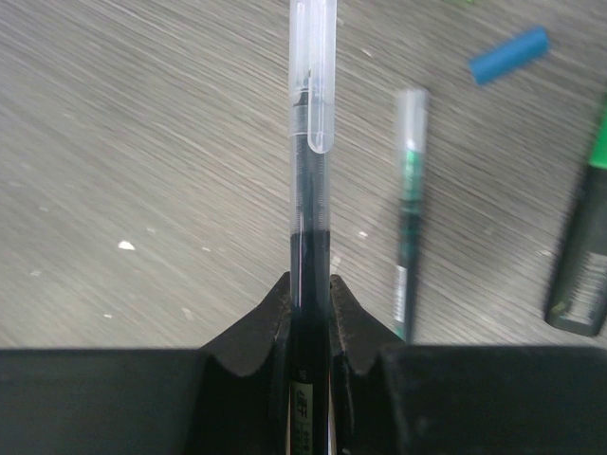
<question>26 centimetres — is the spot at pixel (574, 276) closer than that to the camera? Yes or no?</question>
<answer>yes</answer>
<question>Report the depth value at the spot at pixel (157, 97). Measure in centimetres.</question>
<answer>25.3 centimetres</answer>
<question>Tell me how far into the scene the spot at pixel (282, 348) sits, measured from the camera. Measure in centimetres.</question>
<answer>9.0 centimetres</answer>
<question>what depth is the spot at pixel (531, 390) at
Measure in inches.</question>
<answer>1.2 inches</answer>
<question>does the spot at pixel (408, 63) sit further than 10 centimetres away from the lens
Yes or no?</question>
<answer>yes</answer>
